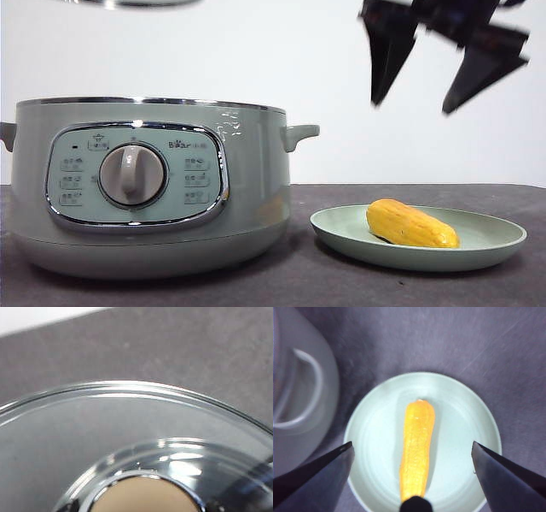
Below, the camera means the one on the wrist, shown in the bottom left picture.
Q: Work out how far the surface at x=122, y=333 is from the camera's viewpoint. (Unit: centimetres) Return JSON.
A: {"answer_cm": 72.1}
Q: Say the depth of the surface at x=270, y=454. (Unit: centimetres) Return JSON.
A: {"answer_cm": 17.9}
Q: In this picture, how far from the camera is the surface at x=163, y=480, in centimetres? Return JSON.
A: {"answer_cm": 11.6}
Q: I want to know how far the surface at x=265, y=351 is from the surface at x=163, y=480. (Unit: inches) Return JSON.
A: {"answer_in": 24.5}
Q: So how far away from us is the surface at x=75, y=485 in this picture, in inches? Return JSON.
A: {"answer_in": 6.8}
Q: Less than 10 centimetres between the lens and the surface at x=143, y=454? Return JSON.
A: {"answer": false}
